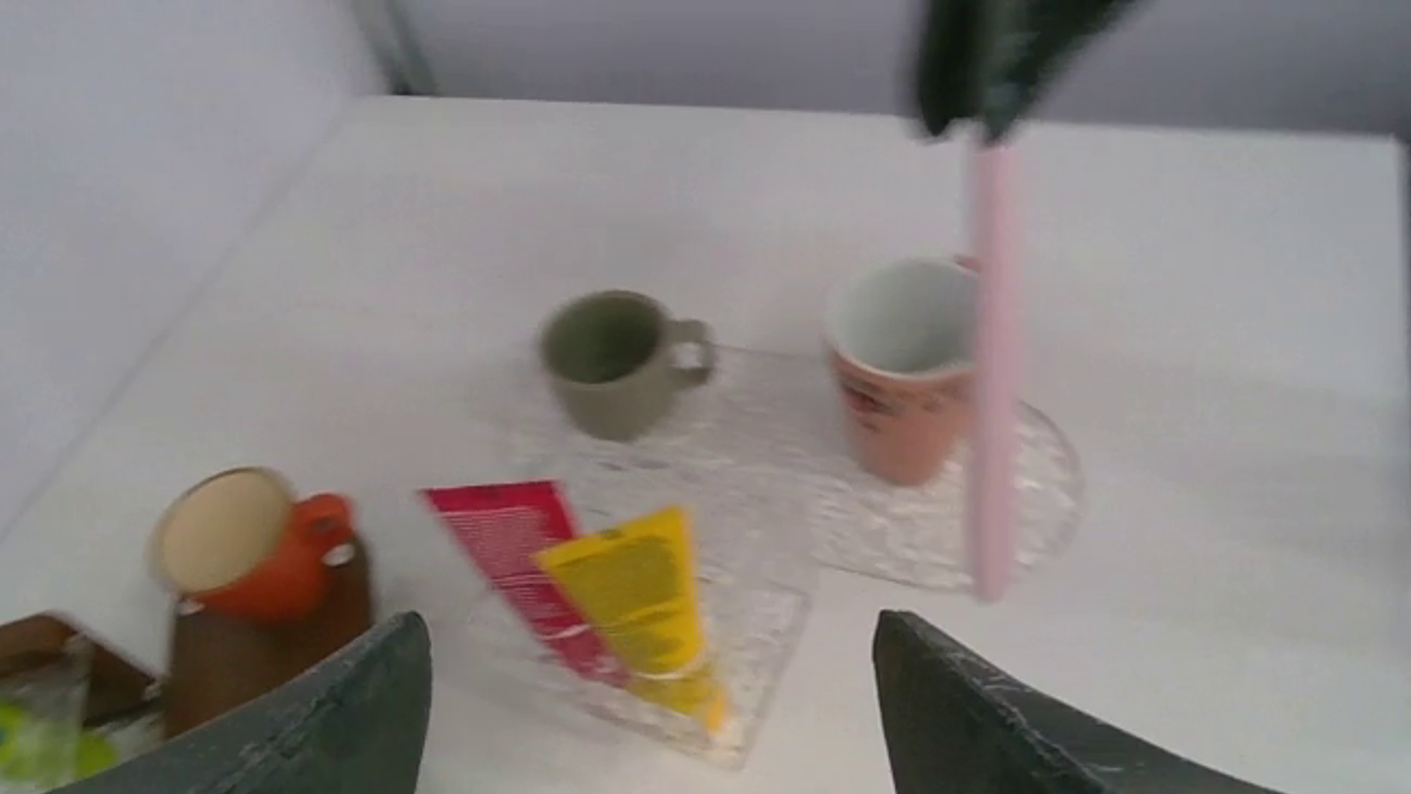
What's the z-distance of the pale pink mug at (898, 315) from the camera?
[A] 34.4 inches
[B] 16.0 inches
[B]
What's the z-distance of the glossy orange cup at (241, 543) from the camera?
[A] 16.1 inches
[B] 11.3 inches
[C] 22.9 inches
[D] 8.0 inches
[A]
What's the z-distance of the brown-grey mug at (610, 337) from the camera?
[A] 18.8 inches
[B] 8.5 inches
[A]
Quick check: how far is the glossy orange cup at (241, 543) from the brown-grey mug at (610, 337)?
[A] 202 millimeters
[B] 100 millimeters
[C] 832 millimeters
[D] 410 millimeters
[A]
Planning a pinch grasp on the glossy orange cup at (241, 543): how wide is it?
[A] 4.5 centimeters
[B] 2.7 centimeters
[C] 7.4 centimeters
[C]
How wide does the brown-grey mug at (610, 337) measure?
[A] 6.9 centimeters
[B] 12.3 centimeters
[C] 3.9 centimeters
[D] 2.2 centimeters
[A]
